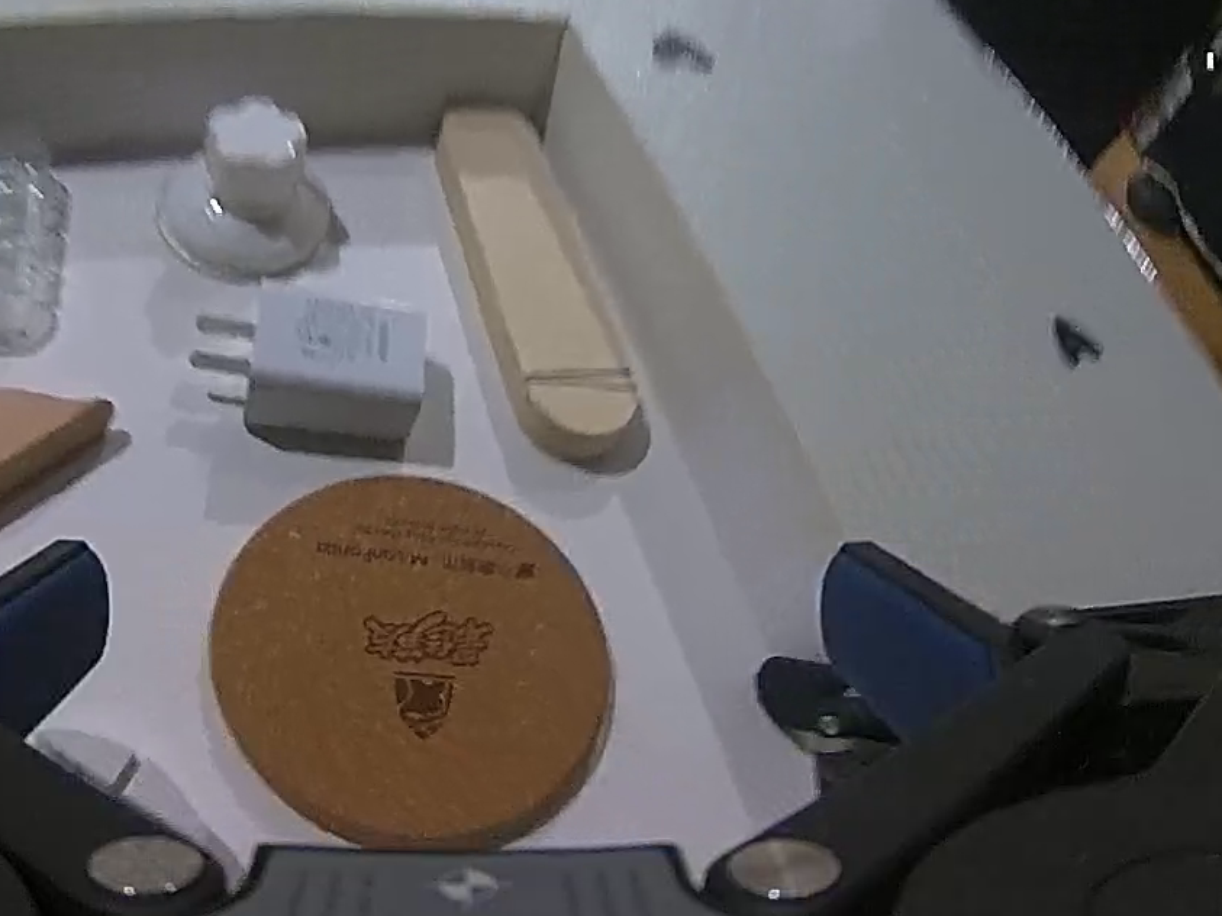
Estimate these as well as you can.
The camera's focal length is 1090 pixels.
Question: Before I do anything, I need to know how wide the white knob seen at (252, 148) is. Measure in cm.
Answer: Approximately 3.0 cm

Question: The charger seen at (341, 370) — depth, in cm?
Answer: Approximately 28.0 cm

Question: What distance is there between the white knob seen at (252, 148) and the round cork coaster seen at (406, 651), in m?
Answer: Approximately 0.149 m

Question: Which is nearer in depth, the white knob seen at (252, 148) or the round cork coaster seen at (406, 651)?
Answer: The round cork coaster

